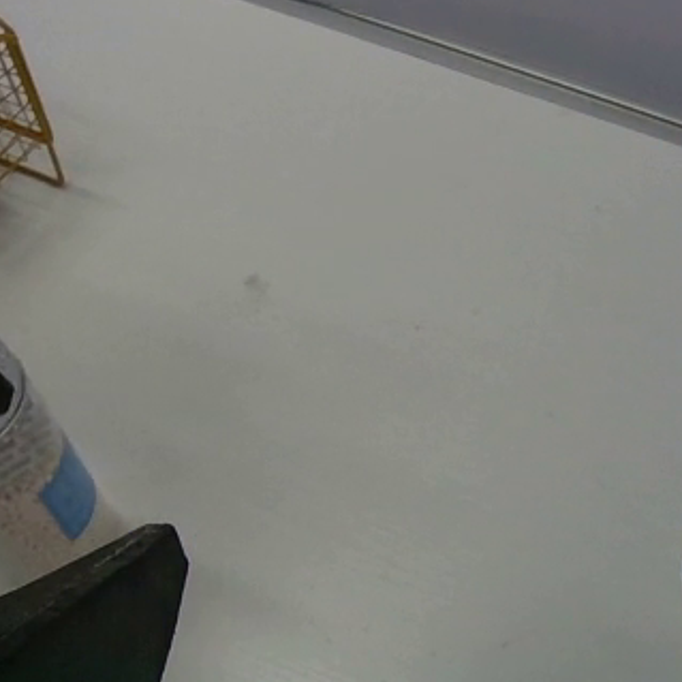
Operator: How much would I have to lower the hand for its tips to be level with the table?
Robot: Approx. 27.6cm.
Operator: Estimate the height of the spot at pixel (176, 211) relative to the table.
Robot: Approx. 0.0cm.
